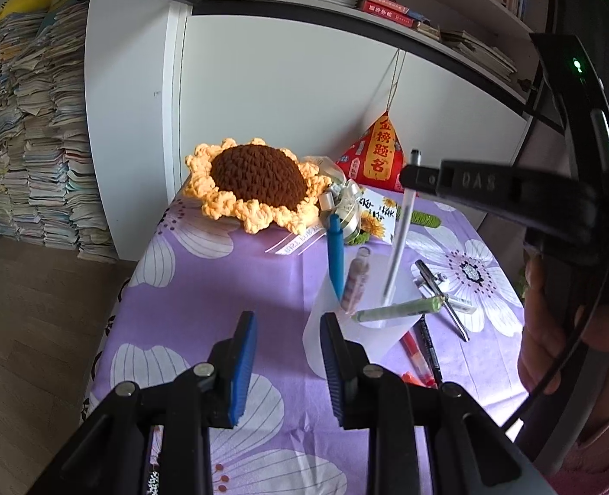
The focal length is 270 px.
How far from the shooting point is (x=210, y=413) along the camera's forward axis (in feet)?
0.206

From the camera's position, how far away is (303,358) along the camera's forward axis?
0.226 metres

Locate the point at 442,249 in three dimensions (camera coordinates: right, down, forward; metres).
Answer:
(0.234, 0.002, 0.409)

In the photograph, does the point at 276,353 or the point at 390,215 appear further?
the point at 390,215

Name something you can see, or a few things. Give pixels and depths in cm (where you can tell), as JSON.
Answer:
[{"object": "translucent cup", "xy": [375, 337]}, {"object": "green pen", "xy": [399, 308], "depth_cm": 15.8}, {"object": "blue pen", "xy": [336, 256], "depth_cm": 16.1}, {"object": "crochet sunflower", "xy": [256, 183], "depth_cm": 31.1}, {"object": "patterned pen", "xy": [356, 282], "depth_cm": 15.5}, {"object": "purple flowered tablecloth", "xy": [204, 300], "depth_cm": 24.8}]

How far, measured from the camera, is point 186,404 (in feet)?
0.194

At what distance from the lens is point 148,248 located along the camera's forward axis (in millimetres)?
280

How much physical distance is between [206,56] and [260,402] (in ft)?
2.155

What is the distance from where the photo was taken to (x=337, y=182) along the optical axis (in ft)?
1.225

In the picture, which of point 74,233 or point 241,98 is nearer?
point 241,98

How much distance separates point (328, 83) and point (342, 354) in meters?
0.625

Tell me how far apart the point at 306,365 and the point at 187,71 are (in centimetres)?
64.4

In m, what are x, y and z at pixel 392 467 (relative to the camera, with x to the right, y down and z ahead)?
(0.020, 0.048, 0.041)

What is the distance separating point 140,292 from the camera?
233 mm

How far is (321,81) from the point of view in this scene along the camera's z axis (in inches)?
21.20

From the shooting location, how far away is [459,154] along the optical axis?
0.681m

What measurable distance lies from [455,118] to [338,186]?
1.757 ft

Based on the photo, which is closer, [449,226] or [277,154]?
[277,154]
